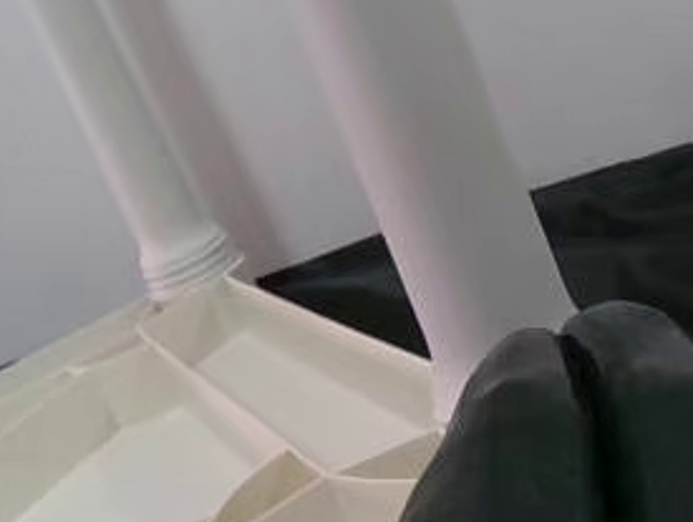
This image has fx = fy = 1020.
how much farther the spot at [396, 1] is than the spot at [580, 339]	14.9 centimeters
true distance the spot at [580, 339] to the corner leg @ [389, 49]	15.9 centimeters
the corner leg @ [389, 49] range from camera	23.2 centimeters
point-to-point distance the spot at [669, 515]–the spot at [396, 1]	18.7 centimeters
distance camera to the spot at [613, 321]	8.3 centimeters
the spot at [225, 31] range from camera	55.7 centimeters
